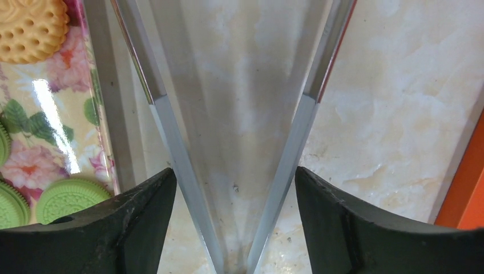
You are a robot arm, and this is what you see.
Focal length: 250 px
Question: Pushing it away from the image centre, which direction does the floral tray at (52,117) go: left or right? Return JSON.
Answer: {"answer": "left"}

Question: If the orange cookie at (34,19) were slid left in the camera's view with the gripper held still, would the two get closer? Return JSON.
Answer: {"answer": "no"}

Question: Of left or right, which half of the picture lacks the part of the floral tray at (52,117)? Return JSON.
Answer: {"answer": "right"}

